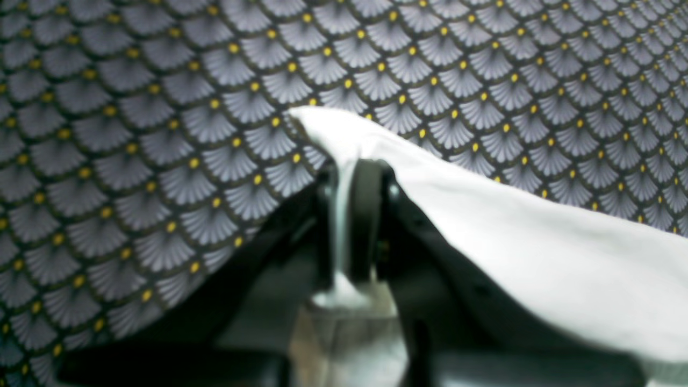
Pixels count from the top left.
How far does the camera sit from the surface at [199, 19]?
19.5 cm

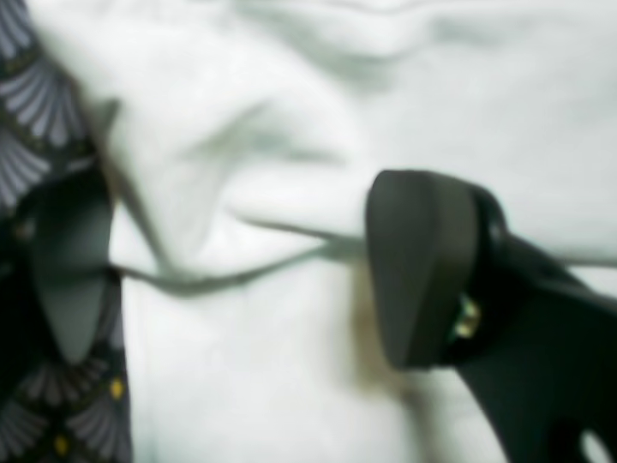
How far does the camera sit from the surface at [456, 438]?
14.5 cm

